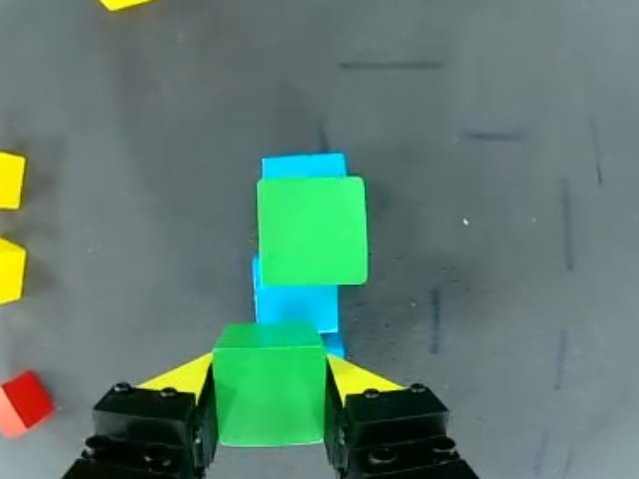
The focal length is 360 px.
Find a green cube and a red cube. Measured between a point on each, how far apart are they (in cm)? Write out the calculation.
Green cube: at (312, 219), depth ≈ 9.8 cm
Red cube: at (17, 403), depth ≈ 14.4 cm
Gap across the image ≈ 18.7 cm
Depth gap = 14.4 - 9.8 = 4.6 cm
Straight-line distance = √(gap across the image² + depth gap²) = √(18.7² + 4.6²) = 19.3 cm
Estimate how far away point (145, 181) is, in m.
0.16
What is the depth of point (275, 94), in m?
0.16
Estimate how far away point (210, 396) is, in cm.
8.3
